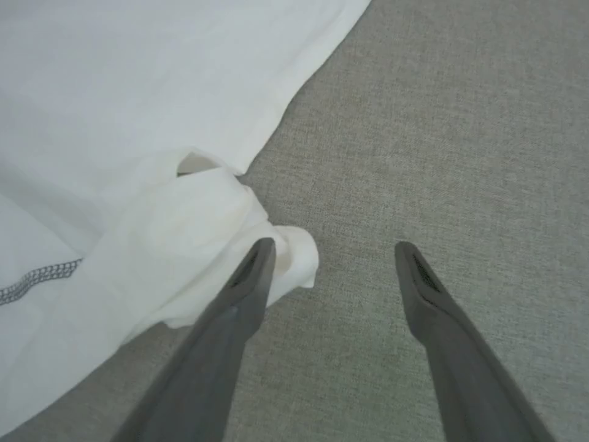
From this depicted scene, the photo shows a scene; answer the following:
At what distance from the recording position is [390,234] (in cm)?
16.5

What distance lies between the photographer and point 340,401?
0.488 ft

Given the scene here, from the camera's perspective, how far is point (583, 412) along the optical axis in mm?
132

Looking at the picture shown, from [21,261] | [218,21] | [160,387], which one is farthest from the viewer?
[218,21]

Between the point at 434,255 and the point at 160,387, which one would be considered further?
the point at 434,255

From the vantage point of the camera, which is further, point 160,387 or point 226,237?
point 226,237

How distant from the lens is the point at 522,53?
18.0 cm

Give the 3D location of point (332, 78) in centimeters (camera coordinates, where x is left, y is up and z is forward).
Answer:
(-2.5, 9.3, 19.4)

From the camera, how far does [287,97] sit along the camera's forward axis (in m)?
0.188

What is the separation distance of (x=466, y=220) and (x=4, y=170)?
0.265 m

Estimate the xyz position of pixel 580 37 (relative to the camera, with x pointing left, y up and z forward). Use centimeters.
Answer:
(-19.0, 12.3, 17.6)

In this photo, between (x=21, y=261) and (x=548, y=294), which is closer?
(x=548, y=294)

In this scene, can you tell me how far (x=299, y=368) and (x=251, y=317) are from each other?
0.291 feet

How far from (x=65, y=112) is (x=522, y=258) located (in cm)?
28.0

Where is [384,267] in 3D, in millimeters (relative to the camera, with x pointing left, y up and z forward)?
(-49, -26, 162)

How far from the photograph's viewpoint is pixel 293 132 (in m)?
0.189

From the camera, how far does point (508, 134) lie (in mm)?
171

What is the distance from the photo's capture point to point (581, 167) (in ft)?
0.527

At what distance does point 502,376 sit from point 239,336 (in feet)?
0.194

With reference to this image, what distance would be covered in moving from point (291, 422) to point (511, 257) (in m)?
0.145

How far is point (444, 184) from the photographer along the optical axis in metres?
0.169

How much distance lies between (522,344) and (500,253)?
0.156ft

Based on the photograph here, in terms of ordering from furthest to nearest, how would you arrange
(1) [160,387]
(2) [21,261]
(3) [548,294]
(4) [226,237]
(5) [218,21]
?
(5) [218,21] → (2) [21,261] → (3) [548,294] → (4) [226,237] → (1) [160,387]
